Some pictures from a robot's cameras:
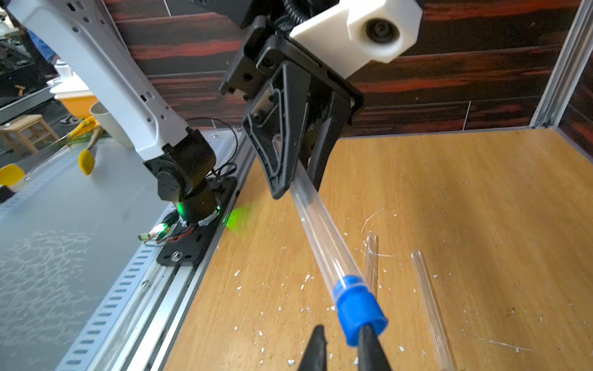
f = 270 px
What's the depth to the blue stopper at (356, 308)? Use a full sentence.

Looking through the camera, the blue stopper at (356, 308) is about 9.4 cm away.

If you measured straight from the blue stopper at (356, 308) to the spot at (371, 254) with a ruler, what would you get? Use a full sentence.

The estimated distance from the spot at (371, 254) to the blue stopper at (356, 308) is 33.2 cm.

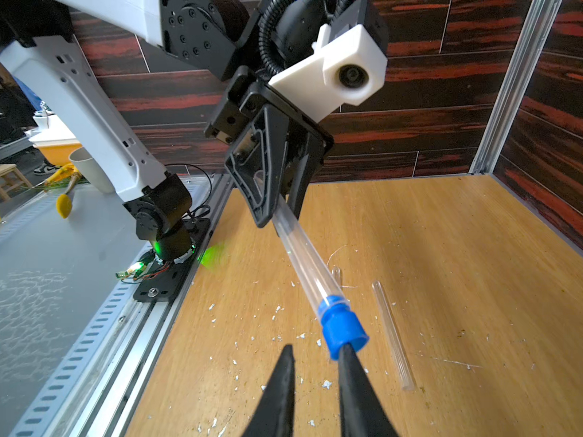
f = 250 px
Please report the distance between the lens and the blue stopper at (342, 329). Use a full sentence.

In camera coordinates, the blue stopper at (342, 329) has a depth of 9.5 cm.

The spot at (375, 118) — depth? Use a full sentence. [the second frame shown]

The z-distance from the camera to the spot at (375, 118) is 63.9 cm.

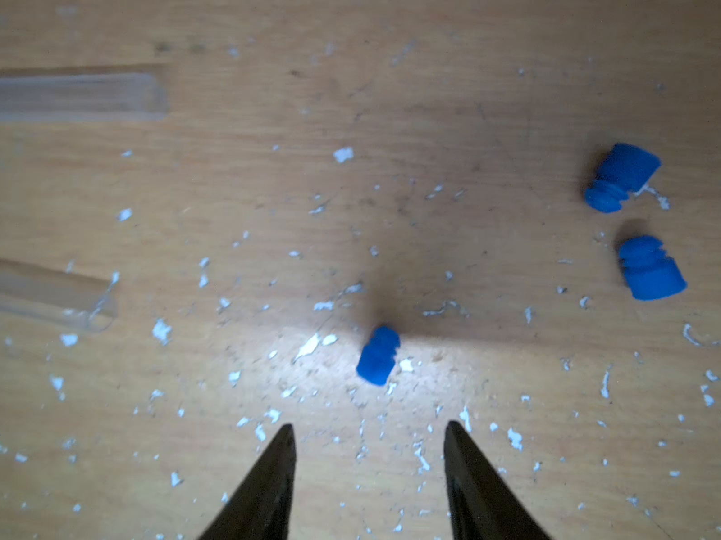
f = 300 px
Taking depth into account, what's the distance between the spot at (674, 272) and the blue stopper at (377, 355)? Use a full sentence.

The vector from the spot at (674, 272) to the blue stopper at (377, 355) has a length of 11.5 cm.

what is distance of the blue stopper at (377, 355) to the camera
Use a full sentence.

The blue stopper at (377, 355) lies at roughly 12.9 cm from the camera.

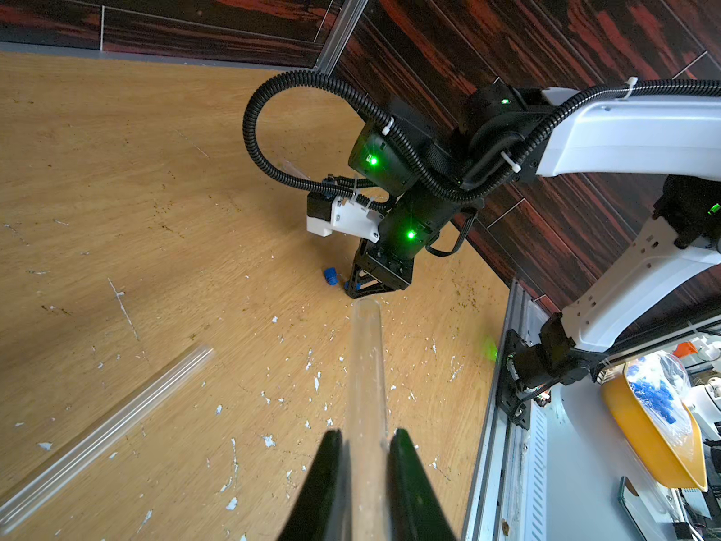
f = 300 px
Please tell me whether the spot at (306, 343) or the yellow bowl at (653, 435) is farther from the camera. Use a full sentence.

Checking the spot at (306, 343) against the yellow bowl at (653, 435), the farther from the camera turns out to be the yellow bowl at (653, 435).

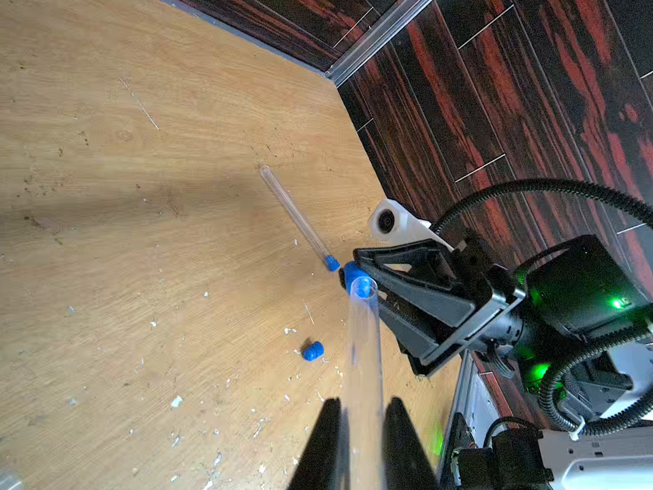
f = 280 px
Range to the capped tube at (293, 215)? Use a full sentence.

From the lens, the capped tube at (293, 215) is about 39.5 cm away.

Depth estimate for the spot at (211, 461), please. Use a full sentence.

Measured from the camera, the spot at (211, 461) is 22.3 cm away.

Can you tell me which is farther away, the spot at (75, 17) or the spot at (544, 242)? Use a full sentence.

Between the spot at (75, 17) and the spot at (544, 242), the more distant from the lens is the spot at (544, 242).

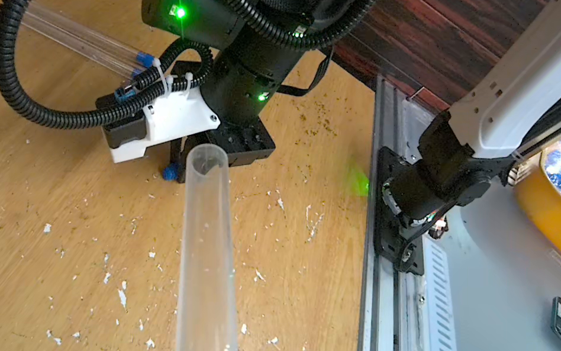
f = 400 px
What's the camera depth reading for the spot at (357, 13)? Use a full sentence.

The spot at (357, 13) is at a depth of 25.6 cm.

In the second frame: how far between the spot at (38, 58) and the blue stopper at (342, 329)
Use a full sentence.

The spot at (38, 58) and the blue stopper at (342, 329) are 42.9 cm apart.

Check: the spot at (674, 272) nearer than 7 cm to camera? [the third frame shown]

No

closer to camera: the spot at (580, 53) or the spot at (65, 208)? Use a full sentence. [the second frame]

Looking at the spot at (580, 53) and the spot at (65, 208), the camera sits closer to the spot at (580, 53).

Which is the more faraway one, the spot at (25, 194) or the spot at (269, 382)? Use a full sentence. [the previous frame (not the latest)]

Given the spot at (25, 194) and the spot at (269, 382), the farther one from the lens is the spot at (269, 382).

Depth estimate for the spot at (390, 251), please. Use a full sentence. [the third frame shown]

The distance between the camera and the spot at (390, 251) comes out to 13.0 cm.

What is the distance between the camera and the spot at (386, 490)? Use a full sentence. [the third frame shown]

From the lens, the spot at (386, 490) is about 15.3 cm away.

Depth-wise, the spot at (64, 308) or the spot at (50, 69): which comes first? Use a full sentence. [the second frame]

Measured from the camera, the closer of the spot at (64, 308) and the spot at (50, 69) is the spot at (50, 69).

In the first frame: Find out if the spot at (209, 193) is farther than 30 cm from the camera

Yes

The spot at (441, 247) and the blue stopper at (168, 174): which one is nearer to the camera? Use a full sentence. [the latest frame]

From the camera's viewpoint, the closer of the spot at (441, 247) and the blue stopper at (168, 174) is the blue stopper at (168, 174).

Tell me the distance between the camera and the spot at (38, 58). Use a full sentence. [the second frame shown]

Looking through the camera, the spot at (38, 58) is about 30.4 cm away.

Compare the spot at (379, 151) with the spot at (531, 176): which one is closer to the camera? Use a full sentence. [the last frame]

Comparing the spot at (379, 151) and the spot at (531, 176), the smaller distance from the camera belongs to the spot at (379, 151).

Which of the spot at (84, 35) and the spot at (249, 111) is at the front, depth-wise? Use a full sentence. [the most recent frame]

Weighing the spot at (84, 35) against the spot at (249, 111) for camera distance, the nearer is the spot at (249, 111).

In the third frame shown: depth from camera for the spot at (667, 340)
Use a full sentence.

From the lens, the spot at (667, 340) is about 12.5 cm away.

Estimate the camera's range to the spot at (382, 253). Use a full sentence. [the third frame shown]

The spot at (382, 253) appears at a camera distance of 13.1 cm.

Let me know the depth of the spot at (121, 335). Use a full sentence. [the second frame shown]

Along the camera's viewing axis, the spot at (121, 335) is 40.1 cm out.

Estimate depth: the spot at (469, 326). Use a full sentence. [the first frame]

The distance between the camera and the spot at (469, 326) comes out to 30.2 cm.

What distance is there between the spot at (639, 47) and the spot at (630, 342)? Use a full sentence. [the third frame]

The estimated distance from the spot at (630, 342) to the spot at (639, 47) is 10.7 cm.

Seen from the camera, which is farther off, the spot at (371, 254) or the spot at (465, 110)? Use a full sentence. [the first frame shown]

Comparing how far the spot at (371, 254) and the spot at (465, 110) are from the camera, the farther is the spot at (465, 110).

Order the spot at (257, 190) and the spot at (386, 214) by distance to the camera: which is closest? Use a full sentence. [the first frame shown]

Out of the spot at (257, 190) and the spot at (386, 214), closest to the camera is the spot at (386, 214).

